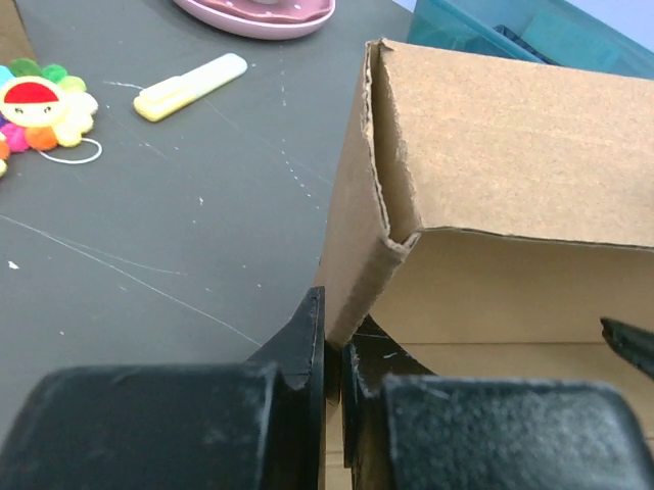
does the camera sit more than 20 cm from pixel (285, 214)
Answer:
yes
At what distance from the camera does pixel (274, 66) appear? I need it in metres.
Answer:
approximately 0.403 m
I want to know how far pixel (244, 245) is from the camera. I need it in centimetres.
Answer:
approximately 27.0 cm
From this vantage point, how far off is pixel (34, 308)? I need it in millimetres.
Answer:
approximately 210 mm
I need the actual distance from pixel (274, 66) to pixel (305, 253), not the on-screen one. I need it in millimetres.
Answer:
approximately 227 mm
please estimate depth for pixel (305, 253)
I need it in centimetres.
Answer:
approximately 28.0 cm
